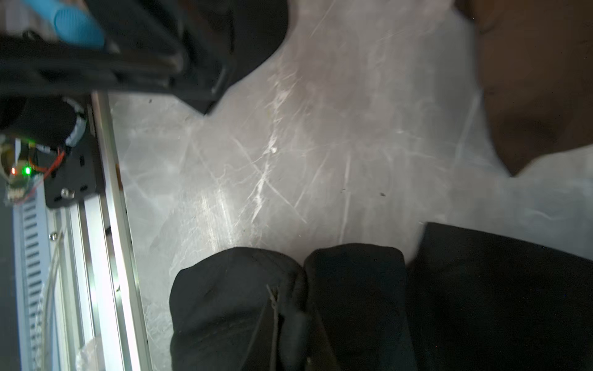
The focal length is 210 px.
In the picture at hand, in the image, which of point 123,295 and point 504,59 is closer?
point 504,59

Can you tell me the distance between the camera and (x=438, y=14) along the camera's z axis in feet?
0.900

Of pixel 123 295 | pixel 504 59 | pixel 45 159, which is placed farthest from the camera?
pixel 45 159

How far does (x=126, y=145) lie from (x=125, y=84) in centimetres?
27.1

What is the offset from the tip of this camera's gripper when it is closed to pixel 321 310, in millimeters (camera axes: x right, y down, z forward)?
(25, 47, 73)

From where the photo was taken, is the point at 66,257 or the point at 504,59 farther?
the point at 66,257

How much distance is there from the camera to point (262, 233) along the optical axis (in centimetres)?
24.0

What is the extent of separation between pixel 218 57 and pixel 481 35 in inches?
9.63

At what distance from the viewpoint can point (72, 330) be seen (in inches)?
9.32

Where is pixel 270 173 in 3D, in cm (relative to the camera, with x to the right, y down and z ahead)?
(-2.4, -0.9, 25.2)

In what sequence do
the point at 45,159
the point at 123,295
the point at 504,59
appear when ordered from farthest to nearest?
the point at 45,159
the point at 123,295
the point at 504,59

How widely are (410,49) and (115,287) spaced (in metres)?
0.454

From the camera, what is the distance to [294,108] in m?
0.266

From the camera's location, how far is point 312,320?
2.84 inches

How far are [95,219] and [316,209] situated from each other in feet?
0.908

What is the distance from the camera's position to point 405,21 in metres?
0.276

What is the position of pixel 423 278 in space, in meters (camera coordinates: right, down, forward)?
(0.130, 0.088, 0.202)

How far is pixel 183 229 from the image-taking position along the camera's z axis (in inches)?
9.75

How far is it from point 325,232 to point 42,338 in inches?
13.30

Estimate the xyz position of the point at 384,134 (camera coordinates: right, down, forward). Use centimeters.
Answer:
(11.3, -5.2, 25.0)

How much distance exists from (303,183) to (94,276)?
10.65 inches

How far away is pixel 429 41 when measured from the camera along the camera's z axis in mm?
268

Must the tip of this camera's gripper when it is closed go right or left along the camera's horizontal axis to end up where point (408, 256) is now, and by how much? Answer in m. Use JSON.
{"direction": "right", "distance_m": 0.127}

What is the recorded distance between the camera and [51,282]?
24.8 centimetres

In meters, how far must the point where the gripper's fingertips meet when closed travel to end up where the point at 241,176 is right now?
0.179

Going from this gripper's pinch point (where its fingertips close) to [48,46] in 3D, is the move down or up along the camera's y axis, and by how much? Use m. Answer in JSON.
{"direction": "up", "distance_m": 0.083}

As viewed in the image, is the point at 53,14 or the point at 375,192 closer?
the point at 375,192
